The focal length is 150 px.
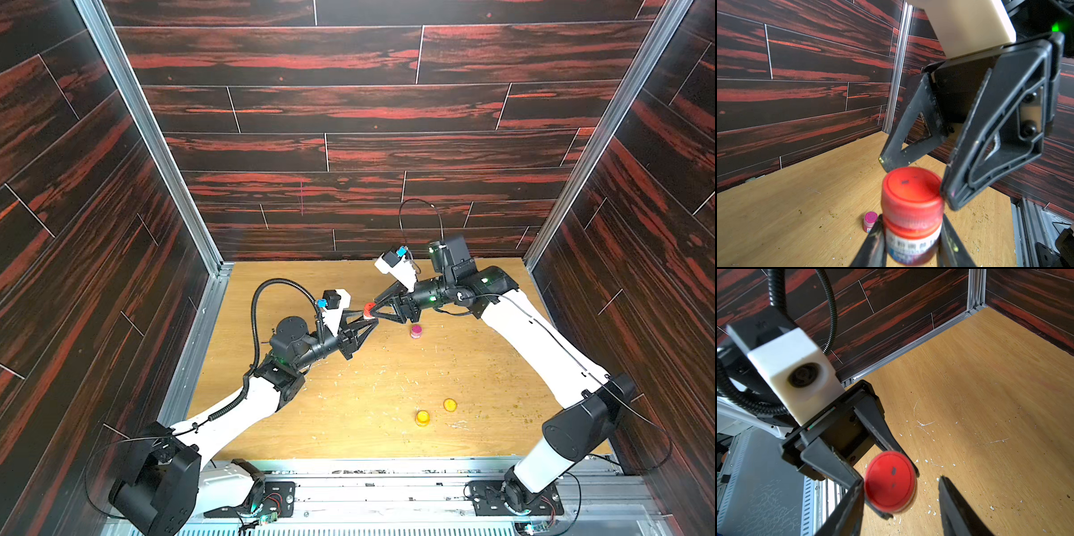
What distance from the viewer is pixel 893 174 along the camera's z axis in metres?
0.081

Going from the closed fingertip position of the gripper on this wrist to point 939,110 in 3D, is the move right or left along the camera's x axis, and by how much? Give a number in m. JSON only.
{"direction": "right", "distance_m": 0.033}

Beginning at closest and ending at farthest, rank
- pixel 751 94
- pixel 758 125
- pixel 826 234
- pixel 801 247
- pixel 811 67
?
pixel 801 247 < pixel 826 234 < pixel 751 94 < pixel 758 125 < pixel 811 67

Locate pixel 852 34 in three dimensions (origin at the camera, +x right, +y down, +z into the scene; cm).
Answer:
(-14.0, -31.2, 52.0)

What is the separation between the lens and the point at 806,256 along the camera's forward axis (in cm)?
31.4

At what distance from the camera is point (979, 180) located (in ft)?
0.270

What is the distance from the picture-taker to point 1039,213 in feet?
1.682

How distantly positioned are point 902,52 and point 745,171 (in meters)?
0.696

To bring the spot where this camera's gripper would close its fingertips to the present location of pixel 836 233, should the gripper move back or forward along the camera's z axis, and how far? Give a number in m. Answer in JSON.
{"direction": "forward", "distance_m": 0.264}

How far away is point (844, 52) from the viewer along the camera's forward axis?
523 millimetres

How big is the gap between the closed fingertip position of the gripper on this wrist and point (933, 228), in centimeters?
2.8

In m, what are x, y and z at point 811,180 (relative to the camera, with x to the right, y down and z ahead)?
(-0.251, 0.134, 0.483)

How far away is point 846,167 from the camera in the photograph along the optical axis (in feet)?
1.838

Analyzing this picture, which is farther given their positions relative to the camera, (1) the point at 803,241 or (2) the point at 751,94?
(2) the point at 751,94

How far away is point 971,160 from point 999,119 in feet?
0.088

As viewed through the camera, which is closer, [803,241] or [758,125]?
[803,241]

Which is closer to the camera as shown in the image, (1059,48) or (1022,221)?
(1059,48)

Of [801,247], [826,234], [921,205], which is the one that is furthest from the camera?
[826,234]

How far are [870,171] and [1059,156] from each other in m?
0.685

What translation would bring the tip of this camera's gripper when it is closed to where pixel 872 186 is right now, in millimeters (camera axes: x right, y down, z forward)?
(-81, 113, 408)

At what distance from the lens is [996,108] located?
0.075 m

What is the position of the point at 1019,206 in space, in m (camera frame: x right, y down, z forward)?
(0.499, 0.275, 0.556)

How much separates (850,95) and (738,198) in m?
0.412

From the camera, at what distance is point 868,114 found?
2.467ft

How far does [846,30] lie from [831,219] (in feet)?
1.713

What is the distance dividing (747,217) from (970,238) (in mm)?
548

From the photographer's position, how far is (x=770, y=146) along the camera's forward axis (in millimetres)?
459
